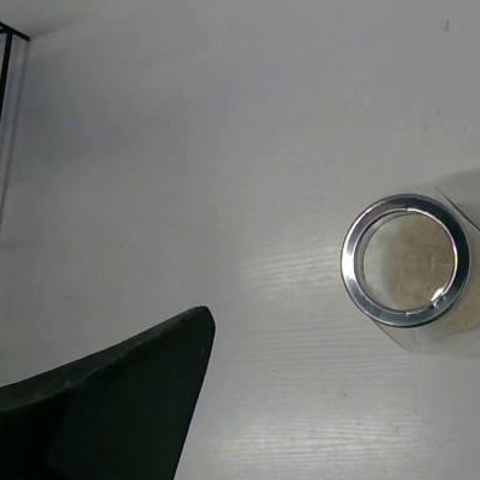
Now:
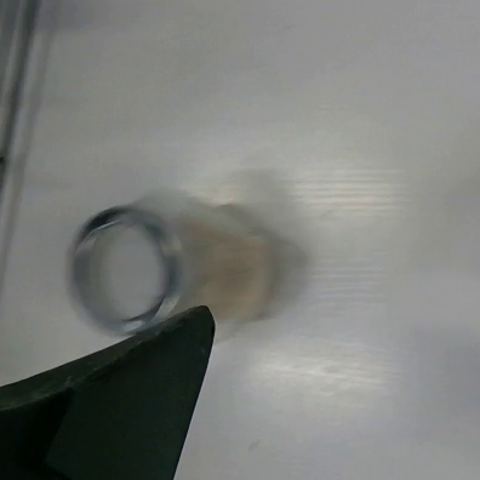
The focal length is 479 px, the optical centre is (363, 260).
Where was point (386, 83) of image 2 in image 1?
[240, 122]
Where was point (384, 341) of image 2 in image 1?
[267, 326]
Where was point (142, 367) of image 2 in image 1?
on the gripper
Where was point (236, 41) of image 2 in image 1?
[134, 117]
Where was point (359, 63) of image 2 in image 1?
[220, 112]
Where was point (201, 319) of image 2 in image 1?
on the gripper
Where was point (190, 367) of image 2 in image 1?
on the gripper
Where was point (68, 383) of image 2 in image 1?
on the gripper
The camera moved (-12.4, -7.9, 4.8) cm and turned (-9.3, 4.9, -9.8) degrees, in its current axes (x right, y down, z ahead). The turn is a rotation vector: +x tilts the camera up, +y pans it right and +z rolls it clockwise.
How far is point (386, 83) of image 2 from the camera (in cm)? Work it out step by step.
In image 1: (240, 122)
Lens distortion: small
Corrected for the turn = (240, 122) rotated by (9.3, -4.9, 9.8) degrees = (220, 3)
Disparity in x = 220 − 386 = -166 px
Pixels from centre = 220 − 363 = -143 px
Depth = (focal length × move right − pixels from centre × move ahead) / disparity = (479 × (-12.4) − (-143) × 4.8) / (-166) = (-5939.6 − (-686.4)) / (-166) = -5253.2 / (-166) = 31.6 cm
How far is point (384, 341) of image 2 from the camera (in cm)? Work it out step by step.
In image 1: (267, 326)
Lens distortion: small
Corrected for the turn = (267, 326) rotated by (9.3, -4.9, 9.8) degrees = (221, 228)
Disparity in x = 221 − 384 = -163 px
Pixels from centre = 221 − 363 = -142 px
Depth = (focal length × move right − pixels from centre × move ahead) / disparity = (479 × (-12.4) − (-142) × 4.8) / (-163) = (-5939.6 − (-681.6)) / (-163) = -5258 / (-163) = 32.3 cm
